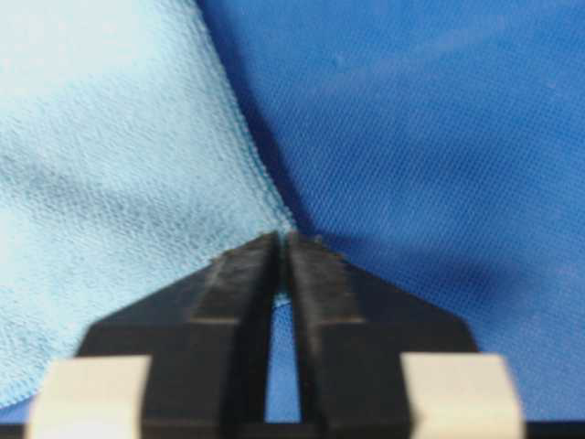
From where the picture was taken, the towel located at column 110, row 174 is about 17cm away.
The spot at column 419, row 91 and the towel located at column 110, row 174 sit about 9cm from each other.
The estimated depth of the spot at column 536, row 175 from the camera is 16cm.
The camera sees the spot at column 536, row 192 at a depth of 16cm.
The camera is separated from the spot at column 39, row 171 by 17cm.
